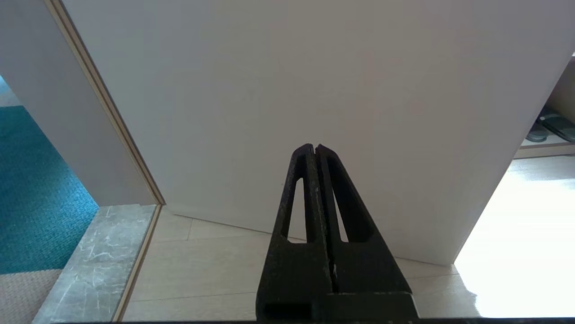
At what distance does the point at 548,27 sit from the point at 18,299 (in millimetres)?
1366

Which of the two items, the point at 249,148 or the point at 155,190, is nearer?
the point at 249,148

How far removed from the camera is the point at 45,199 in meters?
1.14

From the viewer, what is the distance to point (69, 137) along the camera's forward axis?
869 mm

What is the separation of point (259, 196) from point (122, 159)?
1.478 ft

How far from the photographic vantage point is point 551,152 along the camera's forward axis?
1.14 meters

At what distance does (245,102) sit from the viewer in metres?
0.65

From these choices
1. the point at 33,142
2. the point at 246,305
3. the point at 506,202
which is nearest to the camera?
the point at 246,305

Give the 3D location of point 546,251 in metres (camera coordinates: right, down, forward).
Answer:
(0.763, 0.250, 0.855)

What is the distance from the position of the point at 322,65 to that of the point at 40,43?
67.1 centimetres

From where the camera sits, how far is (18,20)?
658 mm

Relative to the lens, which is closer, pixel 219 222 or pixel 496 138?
pixel 496 138

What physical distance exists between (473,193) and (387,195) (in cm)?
18.5

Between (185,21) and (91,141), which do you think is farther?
(91,141)

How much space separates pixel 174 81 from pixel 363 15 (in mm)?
429

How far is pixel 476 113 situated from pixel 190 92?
0.60m

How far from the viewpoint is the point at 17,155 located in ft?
4.45

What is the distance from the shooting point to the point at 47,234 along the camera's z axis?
101.6cm

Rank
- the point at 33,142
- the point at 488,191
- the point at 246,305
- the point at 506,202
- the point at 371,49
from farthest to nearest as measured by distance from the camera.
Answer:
the point at 33,142
the point at 506,202
the point at 246,305
the point at 488,191
the point at 371,49

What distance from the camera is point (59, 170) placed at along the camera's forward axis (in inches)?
49.37

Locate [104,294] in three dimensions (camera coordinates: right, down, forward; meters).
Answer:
(-0.514, 0.361, 0.819)

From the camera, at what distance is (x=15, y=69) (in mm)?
742

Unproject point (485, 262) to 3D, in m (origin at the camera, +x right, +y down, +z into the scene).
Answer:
(0.578, 0.279, 0.846)
